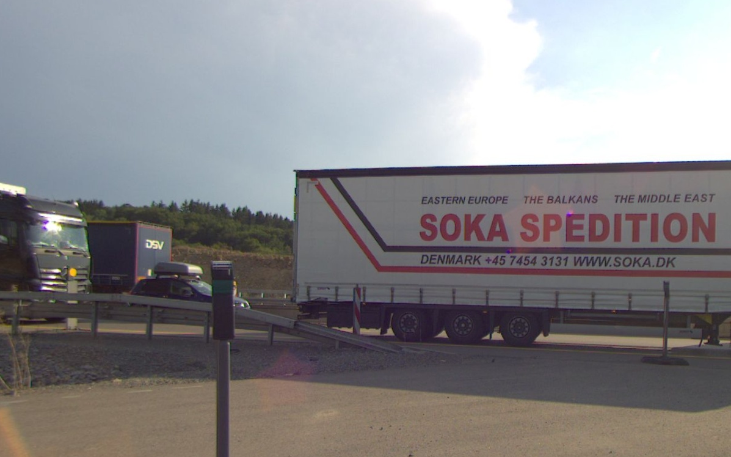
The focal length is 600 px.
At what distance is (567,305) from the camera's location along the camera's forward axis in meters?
13.4

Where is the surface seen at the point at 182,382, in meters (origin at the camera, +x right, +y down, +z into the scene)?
(-2.25, 1.84, 7.67)

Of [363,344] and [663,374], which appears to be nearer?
[663,374]

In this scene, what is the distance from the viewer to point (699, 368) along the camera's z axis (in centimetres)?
919

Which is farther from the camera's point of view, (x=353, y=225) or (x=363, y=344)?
(x=353, y=225)

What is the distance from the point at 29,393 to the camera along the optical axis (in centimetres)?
687

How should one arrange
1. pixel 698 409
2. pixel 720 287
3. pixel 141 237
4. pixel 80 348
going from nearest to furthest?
1. pixel 698 409
2. pixel 80 348
3. pixel 720 287
4. pixel 141 237

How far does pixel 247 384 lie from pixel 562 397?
392cm

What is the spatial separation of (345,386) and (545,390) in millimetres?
2537

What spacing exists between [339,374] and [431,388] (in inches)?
60.2

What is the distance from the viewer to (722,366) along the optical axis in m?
9.35

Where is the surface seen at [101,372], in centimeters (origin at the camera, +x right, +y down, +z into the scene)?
(-383, 204, 921)

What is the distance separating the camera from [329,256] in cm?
1493

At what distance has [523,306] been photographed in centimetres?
1356

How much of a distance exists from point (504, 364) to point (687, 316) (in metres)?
5.72

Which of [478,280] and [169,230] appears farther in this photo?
[169,230]

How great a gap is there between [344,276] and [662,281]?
7327 millimetres

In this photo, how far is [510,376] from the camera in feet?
27.4

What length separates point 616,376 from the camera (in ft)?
27.5

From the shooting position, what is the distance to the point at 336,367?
898 cm

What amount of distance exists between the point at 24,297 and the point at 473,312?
33.1 ft

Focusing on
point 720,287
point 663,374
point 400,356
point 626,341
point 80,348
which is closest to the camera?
point 663,374

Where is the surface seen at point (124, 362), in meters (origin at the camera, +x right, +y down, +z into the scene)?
(-3.88, 2.11, 10.19)
